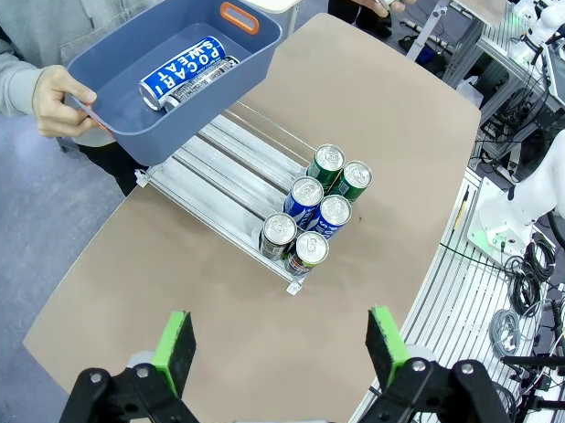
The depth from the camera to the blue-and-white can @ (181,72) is 41.2 centimeters.
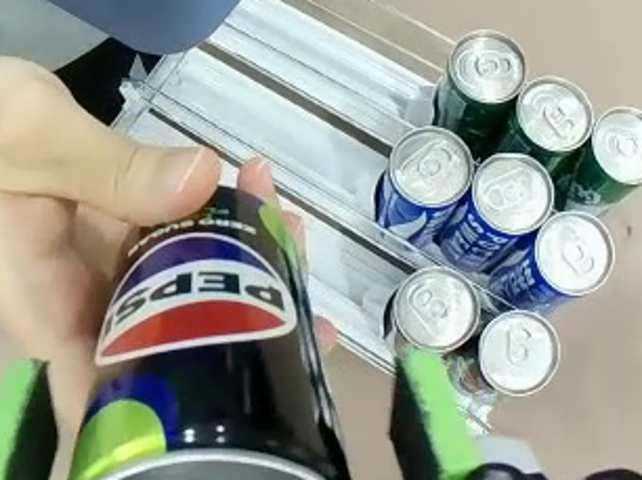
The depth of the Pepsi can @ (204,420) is 11.4 centimeters.
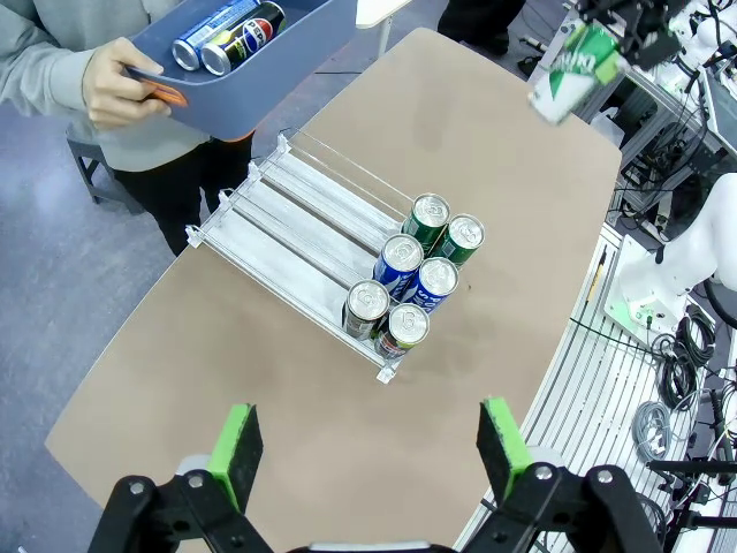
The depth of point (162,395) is 53.5 centimeters.
